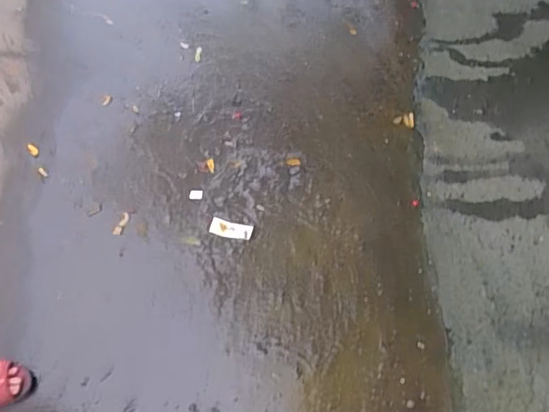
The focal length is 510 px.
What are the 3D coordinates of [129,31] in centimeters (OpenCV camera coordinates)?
(-50.6, -61.0, 182.3)

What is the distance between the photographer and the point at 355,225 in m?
1.420

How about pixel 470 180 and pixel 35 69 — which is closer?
pixel 470 180

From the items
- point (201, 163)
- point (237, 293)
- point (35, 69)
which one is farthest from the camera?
point (35, 69)

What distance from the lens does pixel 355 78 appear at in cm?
169.6

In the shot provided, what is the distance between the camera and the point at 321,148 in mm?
1558

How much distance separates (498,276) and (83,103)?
1336 millimetres

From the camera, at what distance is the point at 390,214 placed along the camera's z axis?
4.705 ft

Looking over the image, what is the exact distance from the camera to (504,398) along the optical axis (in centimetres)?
115.8

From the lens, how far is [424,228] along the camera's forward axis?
139.1 cm

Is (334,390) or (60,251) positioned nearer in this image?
(334,390)

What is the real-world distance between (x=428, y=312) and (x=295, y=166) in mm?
566

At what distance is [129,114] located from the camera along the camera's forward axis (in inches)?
64.61

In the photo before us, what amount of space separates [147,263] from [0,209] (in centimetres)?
46.1

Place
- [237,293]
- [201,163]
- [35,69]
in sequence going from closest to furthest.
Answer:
1. [237,293]
2. [201,163]
3. [35,69]

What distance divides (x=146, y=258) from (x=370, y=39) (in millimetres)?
1072

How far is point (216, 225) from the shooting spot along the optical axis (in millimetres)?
1438

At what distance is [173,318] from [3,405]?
414 mm

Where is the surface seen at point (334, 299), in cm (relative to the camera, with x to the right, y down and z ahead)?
(15.6, 24.2, 132.1)

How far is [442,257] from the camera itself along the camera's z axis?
4.393 ft

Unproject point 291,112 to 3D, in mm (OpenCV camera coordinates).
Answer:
(56, -298, 1635)

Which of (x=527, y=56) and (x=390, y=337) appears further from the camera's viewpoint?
(x=527, y=56)

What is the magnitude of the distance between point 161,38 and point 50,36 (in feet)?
1.215
